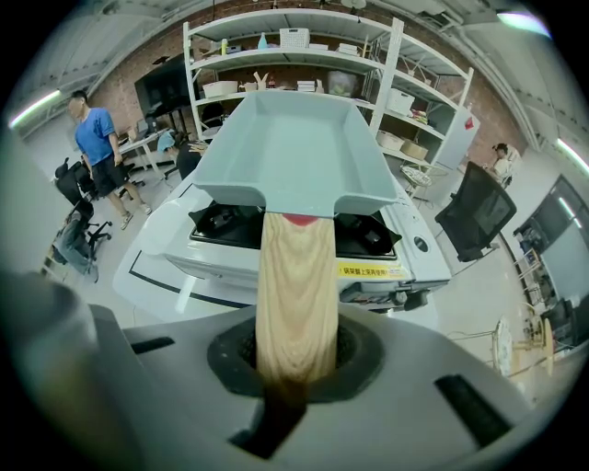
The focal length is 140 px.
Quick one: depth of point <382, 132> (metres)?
~1.311m
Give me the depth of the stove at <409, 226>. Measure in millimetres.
~155mm
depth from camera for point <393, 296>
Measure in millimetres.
~121mm
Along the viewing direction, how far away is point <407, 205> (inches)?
~7.2in
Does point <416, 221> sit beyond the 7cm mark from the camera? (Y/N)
Y
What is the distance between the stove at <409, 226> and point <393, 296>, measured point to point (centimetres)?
~9.5cm
